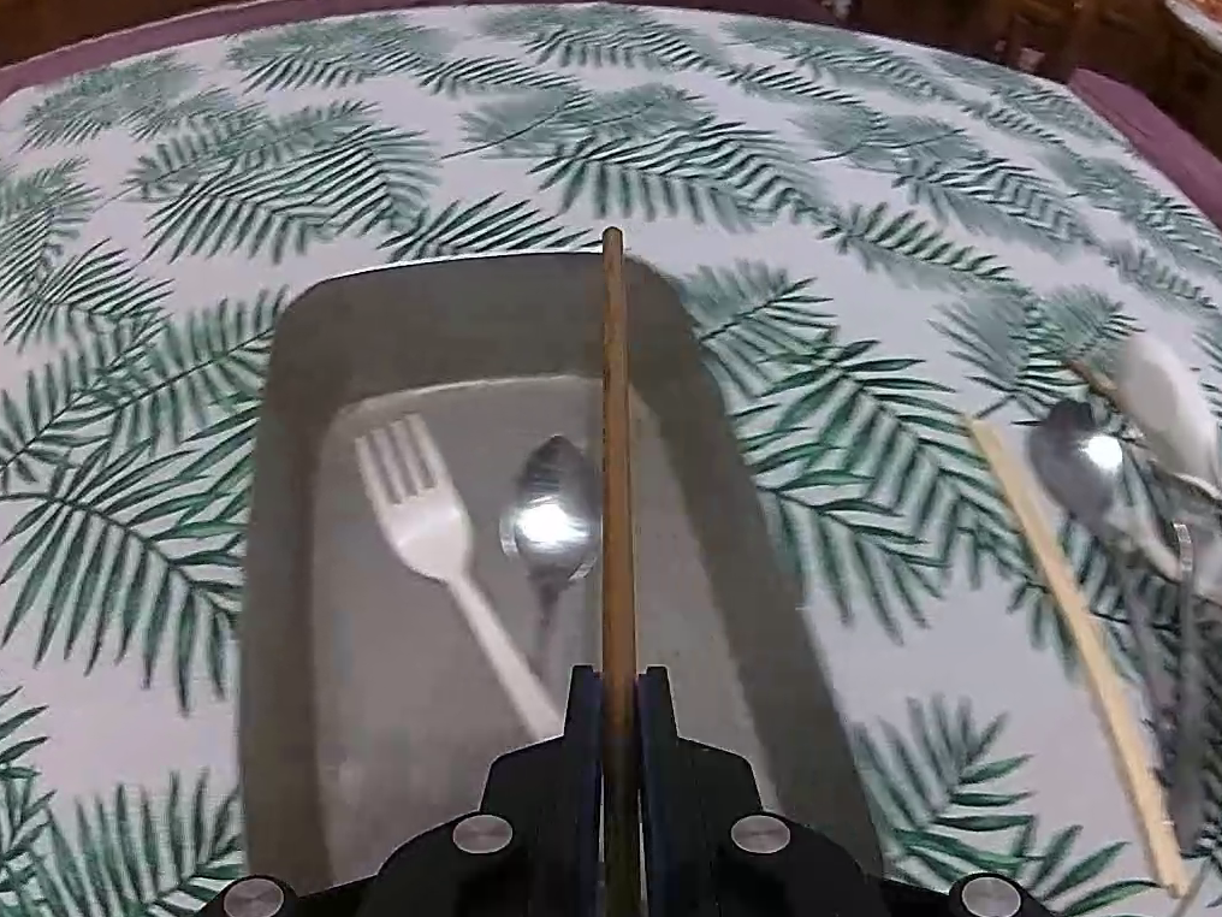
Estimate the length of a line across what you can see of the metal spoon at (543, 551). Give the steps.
Real span ≈ 2.7 cm
Endpoints: (500, 536), (587, 568)
Apparent span = √((587 − 500)² + (568 − 536)²) = 93 px
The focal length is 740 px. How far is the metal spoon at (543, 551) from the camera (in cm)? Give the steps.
Distance from the camera = focal length × real span ÷ apparent span = 740 × 2.7 ÷ 93 = 21.5 cm
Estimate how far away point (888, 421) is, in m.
0.271
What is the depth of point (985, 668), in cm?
21.1
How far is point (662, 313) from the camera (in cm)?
22.5
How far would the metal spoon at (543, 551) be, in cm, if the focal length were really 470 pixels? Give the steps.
Distance from the camera = focal length × real span ÷ apparent span = 470 × 2.7 ÷ 93 = 13.6 cm
